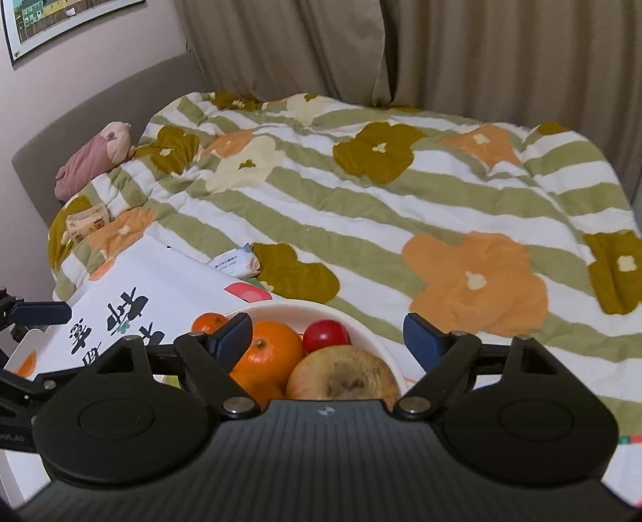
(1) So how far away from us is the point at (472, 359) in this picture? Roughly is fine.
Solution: 8 cm
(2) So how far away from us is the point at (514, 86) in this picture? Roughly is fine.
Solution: 79 cm
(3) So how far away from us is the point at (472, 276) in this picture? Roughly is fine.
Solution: 47 cm
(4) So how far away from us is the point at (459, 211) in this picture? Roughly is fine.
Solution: 57 cm
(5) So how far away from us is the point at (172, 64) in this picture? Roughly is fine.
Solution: 119 cm
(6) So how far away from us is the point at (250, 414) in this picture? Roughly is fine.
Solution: 6 cm
